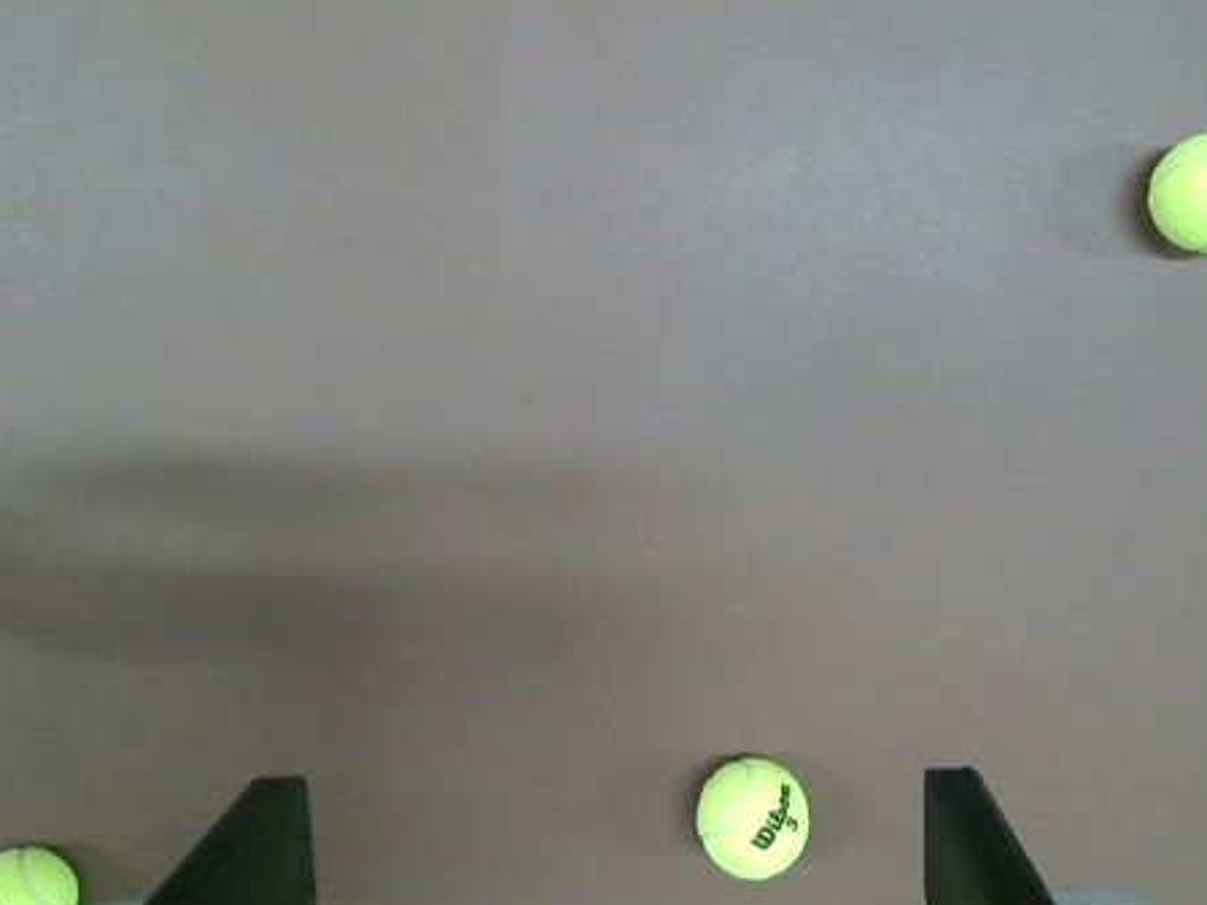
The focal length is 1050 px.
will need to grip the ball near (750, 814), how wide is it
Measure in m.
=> The estimated width of the ball near (750, 814) is 0.068 m.
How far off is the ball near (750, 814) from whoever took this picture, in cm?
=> The ball near (750, 814) is at a depth of 61.1 cm.
